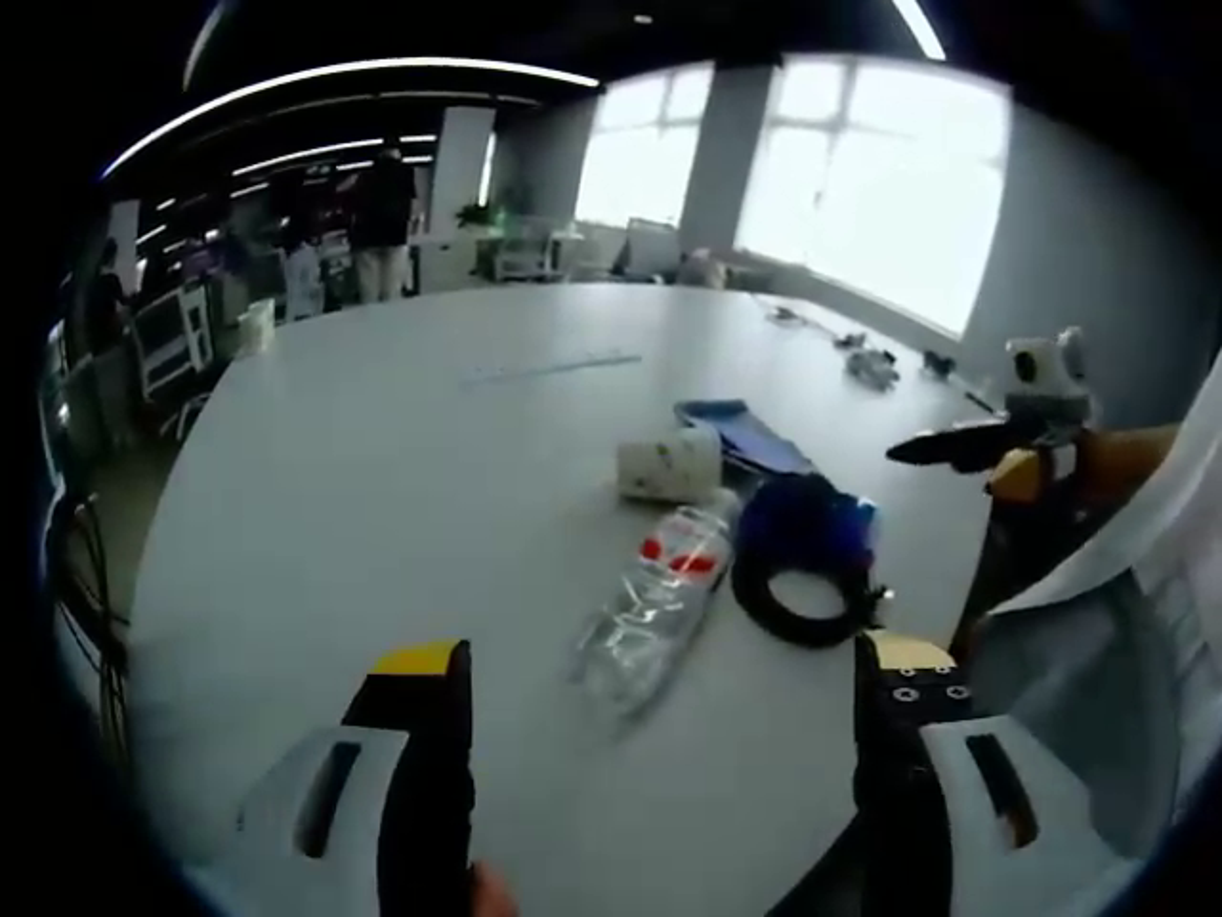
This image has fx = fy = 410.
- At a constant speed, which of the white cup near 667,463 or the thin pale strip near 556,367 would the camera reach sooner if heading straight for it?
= the white cup
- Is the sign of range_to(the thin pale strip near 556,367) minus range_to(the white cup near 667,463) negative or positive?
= positive
